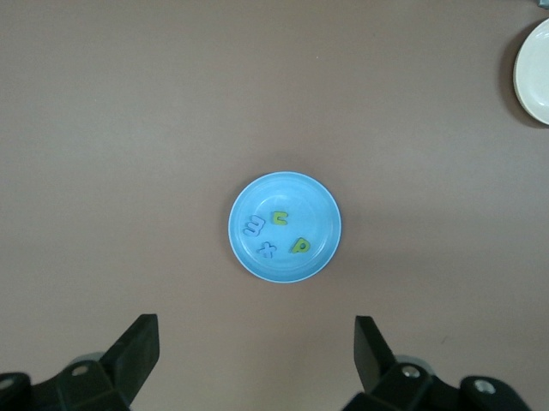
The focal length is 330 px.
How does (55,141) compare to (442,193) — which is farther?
(442,193)

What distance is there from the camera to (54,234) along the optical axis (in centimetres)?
58.2

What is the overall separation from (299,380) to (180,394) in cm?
23.2

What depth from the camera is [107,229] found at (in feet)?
1.931

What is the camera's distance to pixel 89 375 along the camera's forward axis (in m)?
0.102

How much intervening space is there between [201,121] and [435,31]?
45.1cm

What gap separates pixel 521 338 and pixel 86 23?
1.013 m

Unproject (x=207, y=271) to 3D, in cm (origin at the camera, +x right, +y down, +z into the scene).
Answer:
(-12.9, 11.5, 61.1)

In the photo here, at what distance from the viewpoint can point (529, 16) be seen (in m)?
0.604

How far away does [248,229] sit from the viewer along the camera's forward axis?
23.68 inches

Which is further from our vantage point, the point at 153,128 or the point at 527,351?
the point at 527,351

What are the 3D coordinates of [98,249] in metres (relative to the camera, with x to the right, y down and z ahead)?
(-0.320, 0.072, 0.591)

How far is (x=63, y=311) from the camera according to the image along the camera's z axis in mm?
599

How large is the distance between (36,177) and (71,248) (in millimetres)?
136

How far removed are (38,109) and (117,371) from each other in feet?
1.991

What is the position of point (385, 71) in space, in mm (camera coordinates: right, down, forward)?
(196, -249, 597)

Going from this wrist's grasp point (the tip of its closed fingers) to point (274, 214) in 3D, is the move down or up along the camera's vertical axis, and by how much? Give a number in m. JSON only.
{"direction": "up", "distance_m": 0.053}

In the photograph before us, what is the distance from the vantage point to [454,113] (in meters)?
0.615

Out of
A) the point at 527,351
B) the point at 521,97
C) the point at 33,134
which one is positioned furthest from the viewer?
the point at 527,351

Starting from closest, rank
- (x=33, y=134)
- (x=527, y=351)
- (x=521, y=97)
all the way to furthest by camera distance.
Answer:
(x=33, y=134)
(x=521, y=97)
(x=527, y=351)

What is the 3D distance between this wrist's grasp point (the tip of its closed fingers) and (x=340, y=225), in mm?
445

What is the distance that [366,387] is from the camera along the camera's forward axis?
13.4cm

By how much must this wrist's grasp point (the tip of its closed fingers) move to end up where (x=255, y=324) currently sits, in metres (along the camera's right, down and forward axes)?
(-0.031, 0.156, 0.465)

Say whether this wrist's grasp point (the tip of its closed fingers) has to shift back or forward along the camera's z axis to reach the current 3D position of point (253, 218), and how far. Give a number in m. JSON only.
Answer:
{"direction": "forward", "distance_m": 0.436}

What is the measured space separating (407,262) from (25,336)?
28.36 inches

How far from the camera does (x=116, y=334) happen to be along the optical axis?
0.612 metres

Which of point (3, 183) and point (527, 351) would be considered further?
point (527, 351)
